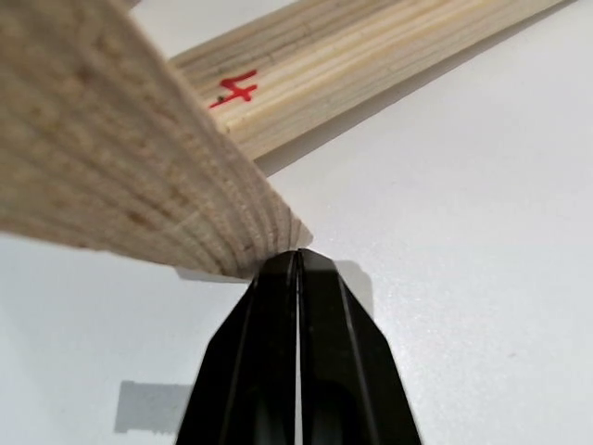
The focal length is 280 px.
Measured from the camera, the spot at (469, 21) is 12 cm away.
In terms of distance to the camera, between the spot at (481, 311) and the spot at (212, 180) the larger belongs to the spot at (481, 311).
The 3D distance between the spot at (361, 27) and the spot at (469, 21) comes to 5 cm.
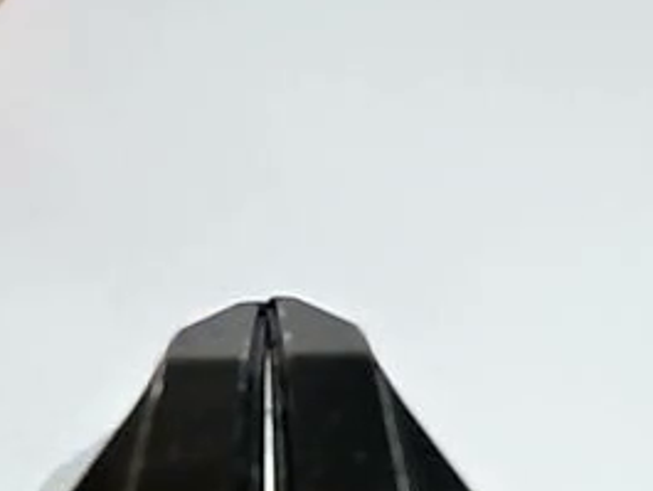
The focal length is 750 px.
Measured from the camera, the spot at (65, 173) is 17 cm away.
In terms of distance to the camera, between the spot at (383, 82) and the spot at (45, 139) the larger belongs to the spot at (383, 82).
The 3D distance between the spot at (65, 173) and the spot at (333, 233) comes to 7 cm.
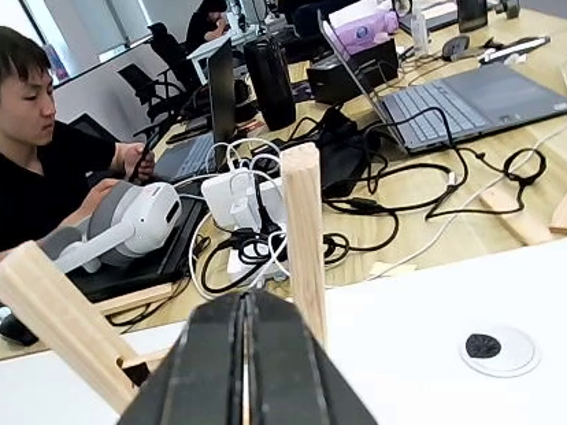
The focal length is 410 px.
Measured from the camera, the spot at (433, 139) is 71 cm away.
In terms of distance to the camera, between the spot at (410, 126) and the spot at (454, 28) the larger belongs to the spot at (454, 28).
The 3D distance between the spot at (433, 139) and the spot at (410, 126) comes to 8 cm.
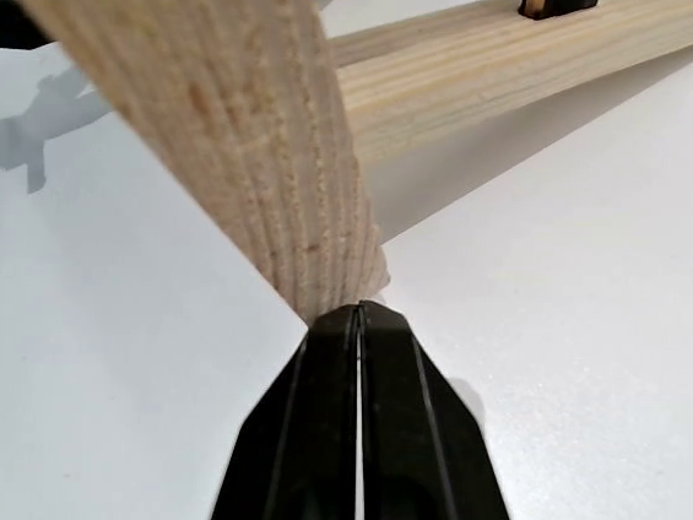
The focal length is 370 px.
Measured from the camera, the spot at (66, 494) is 15 cm away.
In terms of distance to the camera, between the spot at (123, 431) and the spot at (536, 405) the larger belongs to the spot at (123, 431).
The 3D distance between the spot at (442, 252) and the spot at (66, 494) comes to 19 cm.
